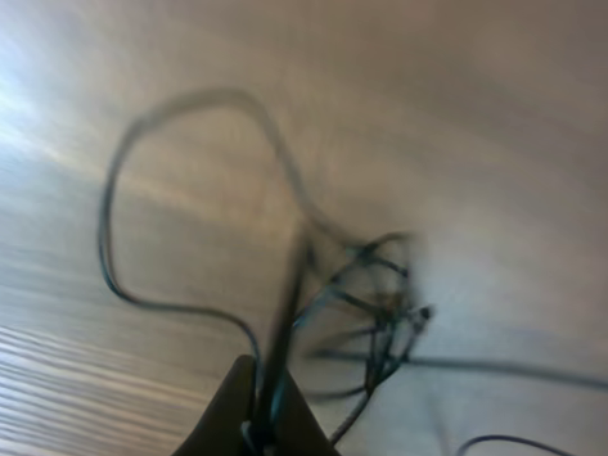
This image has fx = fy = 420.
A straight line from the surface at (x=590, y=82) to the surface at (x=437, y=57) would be 15.6 cm long.
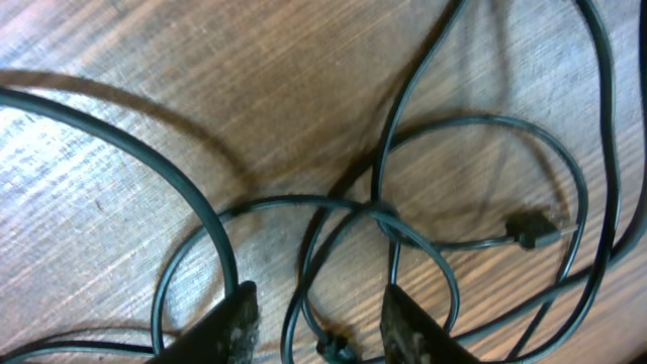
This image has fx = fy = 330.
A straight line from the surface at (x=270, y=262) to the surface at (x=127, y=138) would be 6.3 cm long.
